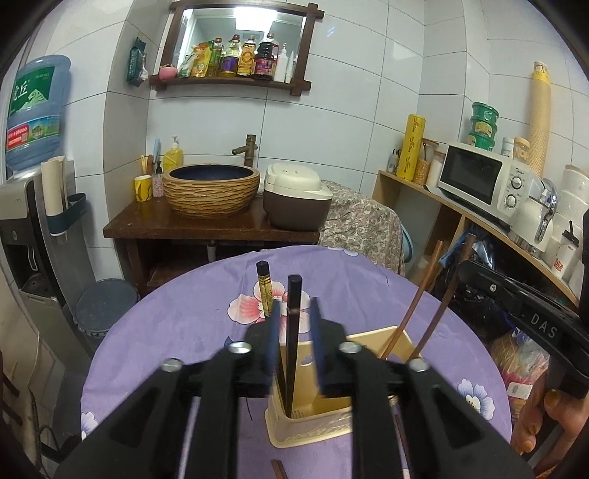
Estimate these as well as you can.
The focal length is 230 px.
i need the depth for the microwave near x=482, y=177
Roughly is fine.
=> 64 cm.
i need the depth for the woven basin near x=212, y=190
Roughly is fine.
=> 67 cm.
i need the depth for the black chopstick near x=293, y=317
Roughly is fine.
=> 11 cm.
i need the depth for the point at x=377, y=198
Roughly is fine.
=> 129 cm.
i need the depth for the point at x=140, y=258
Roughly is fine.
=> 70 cm.
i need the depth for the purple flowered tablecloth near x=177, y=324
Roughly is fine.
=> 34 cm.
